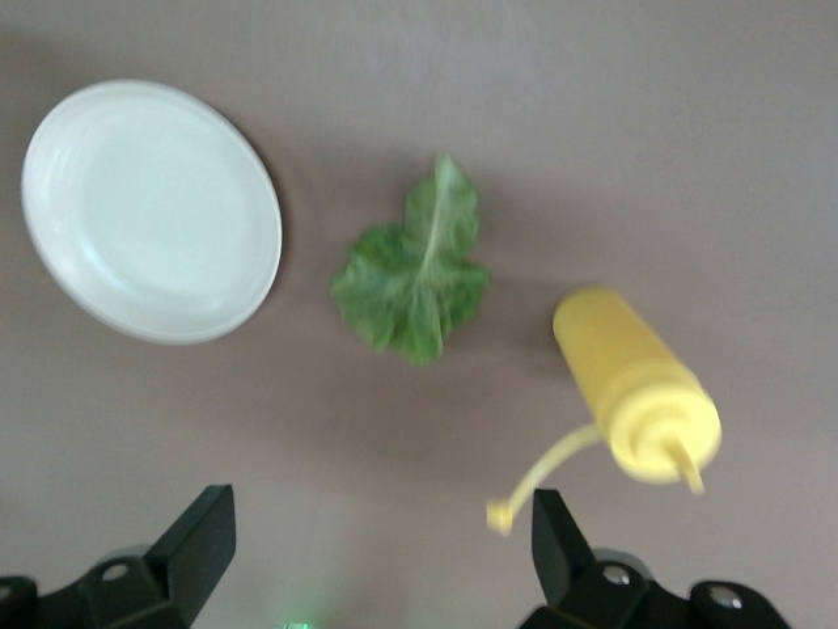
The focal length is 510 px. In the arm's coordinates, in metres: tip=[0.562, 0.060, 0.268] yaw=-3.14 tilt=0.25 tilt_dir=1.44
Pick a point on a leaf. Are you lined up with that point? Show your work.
Leaf: at (409, 287)
Where the gripper would land: (415, 276)
Gap right in the image ≈ -0.005 m
Gap up in the image ≈ -0.010 m
Image right, in the arm's axes = (cos(yaw), sin(yaw)) = (cos(-3.14), sin(-3.14)) = (-1.000, -0.002)
Image up, in the arm's axes = (-sin(yaw), cos(yaw)) = (0.002, -1.000)
Move = gap right · image right + gap up · image up = -0.005 · (-1.000, -0.002) + (-0.010) · (0.002, -1.000) = (0.005, 0.010) m
New position = tip + move = (0.562, 0.060) + (0.005, 0.010) = (0.567, 0.070) m
Length of the move = √(0.005² + 0.010²) = 0.011 m
Lined up (within 0.02 m)? 0.011 < 0.02, so yes
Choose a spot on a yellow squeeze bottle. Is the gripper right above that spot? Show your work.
Yellow squeeze bottle: at (656, 418)
Where the gripper would land: (415, 276)
Gap right in the image ≈ 0.136 m
Gap up in the image ≈ -0.036 m
Image right, in the arm's axes = (cos(yaw), sin(yaw)) = (cos(-3.14), sin(-3.14)) = (-1.000, -0.002)
Image up, in the arm's axes = (-sin(yaw), cos(yaw)) = (0.002, -1.000)
Move = gap right · image right + gap up · image up = 0.136 · (-1.000, -0.002) + (-0.036) · (0.002, -1.000) = (-0.136, 0.036) m
New position = tip + move = (0.562, 0.060) + (-0.136, 0.036) = (0.426, 0.096) m
Length of the move = √((-0.136)² + 0.036²) = 0.141 m
Lined up (within 0.02 m)? 0.141 ≥ 0.02, so no
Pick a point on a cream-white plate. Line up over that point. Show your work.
Cream-white plate: at (152, 209)
Where the gripper would land: (415, 276)
Gap right in the image ≈ -0.211 m
Gap up in the image ≈ 0.052 m
Image right, in the arm's axes = (cos(yaw), sin(yaw)) = (cos(-3.14), sin(-3.14)) = (-1.000, -0.002)
Image up, in the arm's axes = (-sin(yaw), cos(yaw)) = (0.002, -1.000)
Move = gap right · image right + gap up · image up = -0.211 · (-1.000, -0.002) + 0.052 · (0.002, -1.000) = (0.211, -0.052) m
New position = tip + move = (0.562, 0.060) + (0.211, -0.052) = (0.773, 0.008) m
Length of the move = √(0.211² + (-0.052)²) = 0.217 m
Lined up already (within 0.02 m)? 0.217 ≥ 0.02, so no
